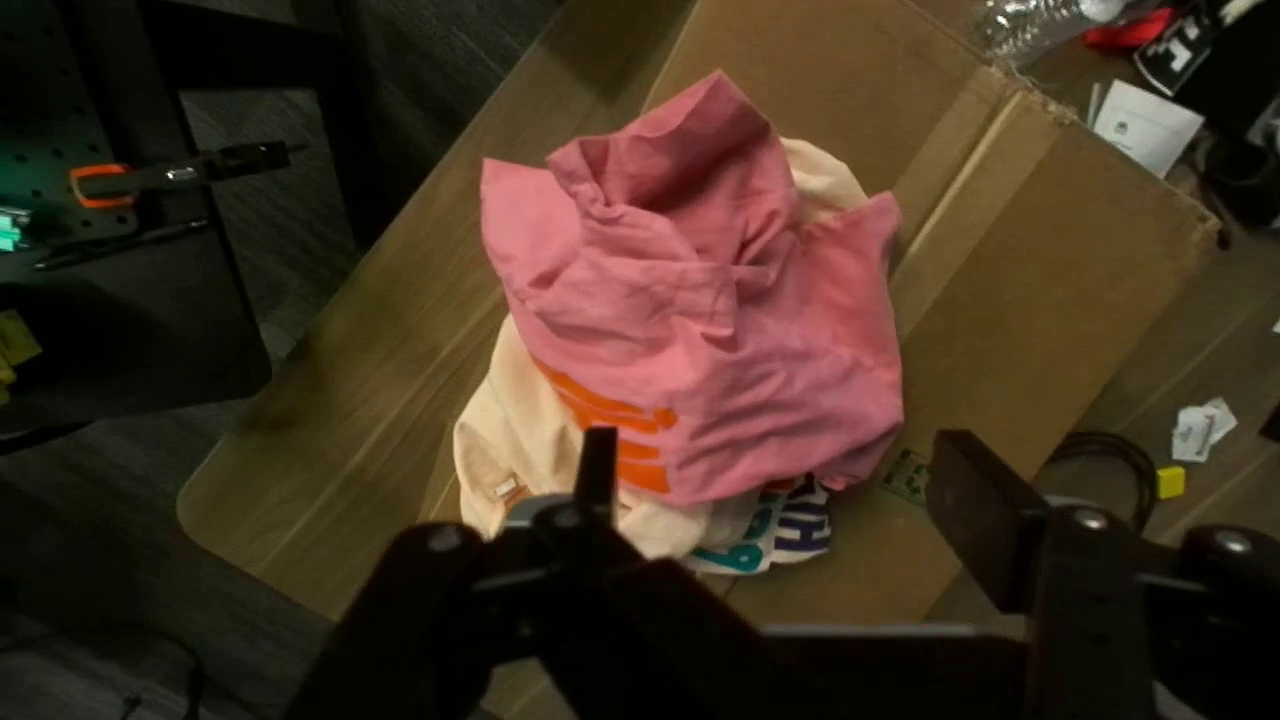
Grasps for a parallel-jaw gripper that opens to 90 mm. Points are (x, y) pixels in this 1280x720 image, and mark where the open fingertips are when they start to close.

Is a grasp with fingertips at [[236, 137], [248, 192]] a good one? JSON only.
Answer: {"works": false, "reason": "slips"}

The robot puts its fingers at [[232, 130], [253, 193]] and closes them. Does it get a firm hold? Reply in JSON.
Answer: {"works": false, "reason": "slips"}

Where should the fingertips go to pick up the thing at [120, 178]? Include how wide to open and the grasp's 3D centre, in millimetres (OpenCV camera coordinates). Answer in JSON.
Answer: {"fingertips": [[143, 150], [161, 201]], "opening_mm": 37, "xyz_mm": [-359, -137, 537]}

